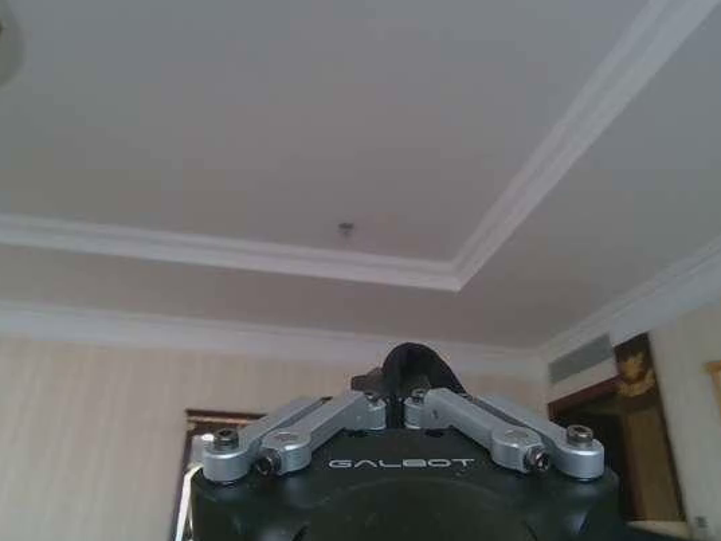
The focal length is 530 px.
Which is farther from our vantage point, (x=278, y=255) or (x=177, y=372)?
(x=177, y=372)

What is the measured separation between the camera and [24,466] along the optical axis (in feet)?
9.466

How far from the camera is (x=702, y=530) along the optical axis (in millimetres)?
2402

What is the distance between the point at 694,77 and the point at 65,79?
6.459 ft

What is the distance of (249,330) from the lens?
3.458 m

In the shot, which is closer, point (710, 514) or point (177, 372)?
point (710, 514)

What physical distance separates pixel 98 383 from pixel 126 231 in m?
1.155

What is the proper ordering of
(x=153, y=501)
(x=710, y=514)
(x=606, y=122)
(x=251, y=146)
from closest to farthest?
(x=606, y=122), (x=251, y=146), (x=710, y=514), (x=153, y=501)

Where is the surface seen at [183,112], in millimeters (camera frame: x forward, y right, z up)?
(1834, -622, 555)

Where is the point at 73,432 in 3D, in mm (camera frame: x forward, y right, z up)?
(3005, -1645, -931)

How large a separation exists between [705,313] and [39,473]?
3.552m

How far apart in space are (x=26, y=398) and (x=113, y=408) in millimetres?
488

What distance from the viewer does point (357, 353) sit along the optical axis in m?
3.604

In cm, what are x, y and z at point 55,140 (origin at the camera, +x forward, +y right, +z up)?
(196.4, -115.0, 49.1)

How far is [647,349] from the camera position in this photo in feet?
9.411

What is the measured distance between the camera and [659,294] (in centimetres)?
283.4

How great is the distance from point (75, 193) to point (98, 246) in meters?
0.335

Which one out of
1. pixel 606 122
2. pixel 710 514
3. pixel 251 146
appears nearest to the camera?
pixel 606 122

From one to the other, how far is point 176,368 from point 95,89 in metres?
1.980

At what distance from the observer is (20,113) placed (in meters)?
1.852

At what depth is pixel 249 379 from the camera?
11.105 feet

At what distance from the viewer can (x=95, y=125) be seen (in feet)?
6.229

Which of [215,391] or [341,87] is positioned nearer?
[341,87]
